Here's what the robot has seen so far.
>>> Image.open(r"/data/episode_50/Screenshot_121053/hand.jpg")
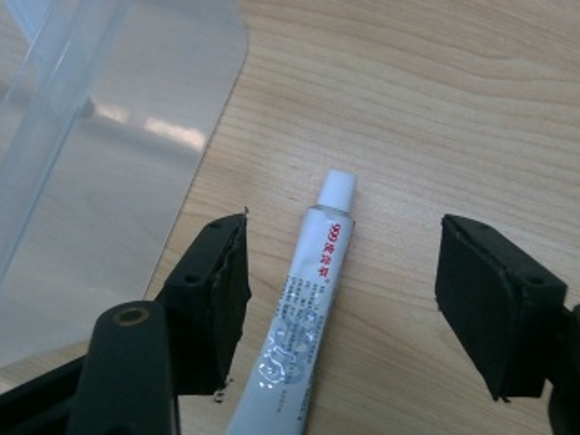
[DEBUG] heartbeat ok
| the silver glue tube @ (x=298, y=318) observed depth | 6.3 inches. |
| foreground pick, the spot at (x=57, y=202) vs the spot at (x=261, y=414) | The spot at (x=261, y=414). |
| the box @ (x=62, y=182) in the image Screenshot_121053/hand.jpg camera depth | 7.9 inches. |
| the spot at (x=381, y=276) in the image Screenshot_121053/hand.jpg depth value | 6.9 inches. |
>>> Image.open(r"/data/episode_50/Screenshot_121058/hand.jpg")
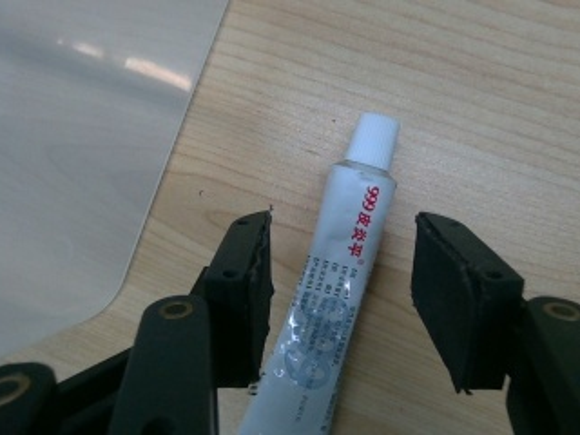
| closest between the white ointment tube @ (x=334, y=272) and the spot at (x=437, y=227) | The spot at (x=437, y=227). |
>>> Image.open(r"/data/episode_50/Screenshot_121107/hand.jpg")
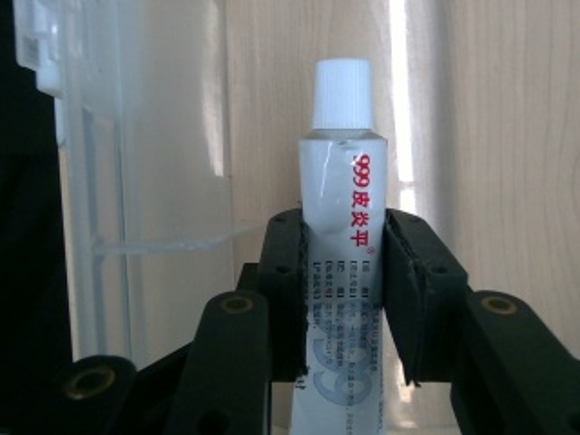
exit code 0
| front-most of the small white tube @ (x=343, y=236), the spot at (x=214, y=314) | The spot at (x=214, y=314). |
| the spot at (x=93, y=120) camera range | 6.8 inches. |
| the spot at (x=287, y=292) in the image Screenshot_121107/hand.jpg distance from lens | 3.1 inches. |
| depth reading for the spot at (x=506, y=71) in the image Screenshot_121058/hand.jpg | 5.2 inches. |
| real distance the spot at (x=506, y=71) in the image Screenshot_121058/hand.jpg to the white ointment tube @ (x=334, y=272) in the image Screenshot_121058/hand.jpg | 3.6 inches. |
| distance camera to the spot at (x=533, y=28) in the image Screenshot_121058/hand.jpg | 5.2 inches. |
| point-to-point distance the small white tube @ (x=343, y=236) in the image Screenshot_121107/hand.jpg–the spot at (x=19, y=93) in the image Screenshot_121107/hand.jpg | 6.8 inches. |
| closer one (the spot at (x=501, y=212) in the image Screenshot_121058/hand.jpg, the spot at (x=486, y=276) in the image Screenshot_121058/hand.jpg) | The spot at (x=486, y=276) in the image Screenshot_121058/hand.jpg. |
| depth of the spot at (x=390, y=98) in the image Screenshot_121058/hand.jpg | 5.4 inches. |
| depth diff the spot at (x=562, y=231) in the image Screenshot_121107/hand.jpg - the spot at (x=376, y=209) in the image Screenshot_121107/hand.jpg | 2.7 inches. |
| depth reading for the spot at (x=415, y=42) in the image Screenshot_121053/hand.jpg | 7.4 inches. |
